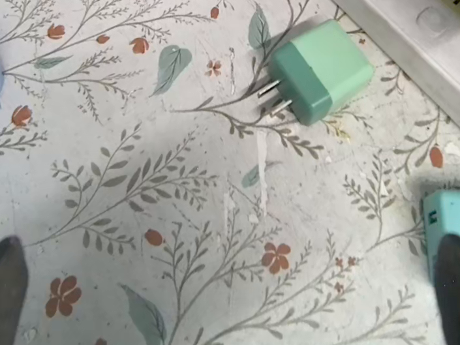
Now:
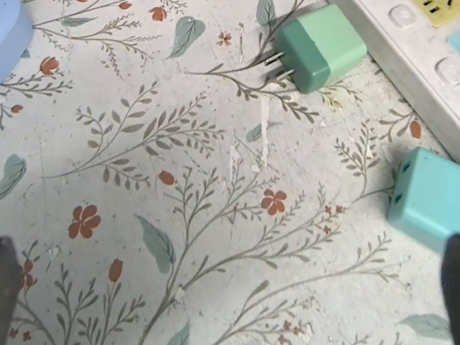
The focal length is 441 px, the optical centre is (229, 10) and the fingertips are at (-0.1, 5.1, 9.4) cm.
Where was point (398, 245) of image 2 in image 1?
[423, 300]
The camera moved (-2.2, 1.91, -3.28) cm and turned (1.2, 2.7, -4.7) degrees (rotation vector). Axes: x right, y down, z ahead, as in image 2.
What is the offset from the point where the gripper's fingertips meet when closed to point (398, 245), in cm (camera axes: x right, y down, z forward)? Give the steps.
Match in image 1: (423, 300)
Lens distortion: small
Without the rotation = (423, 300) rotated by (-1.2, -2.7, 4.7) degrees = (377, 322)
Disparity in y = 322 − 245 = 77 px
Pixels from centre = 322 − 10 = 312 px
Depth = (focal length × move down − pixels from centre × move ahead) / disparity = (441 × 1.91 − 312 × (-3.28)) / 77 = (842.31 − (-1023.36)) / 77 = 1865.67 / 77 = 24.2 cm
Right of the camera ≈ 9.3 cm
Down from the camera ≈ 12.1 cm
From the fingertips = (right, down, depth) − fingertips = (9.3, 12.1, 24.2) − (-0.1, 5.1, 9.4) = (9.4, 7.0, 14.8) cm
Between the fingers? no
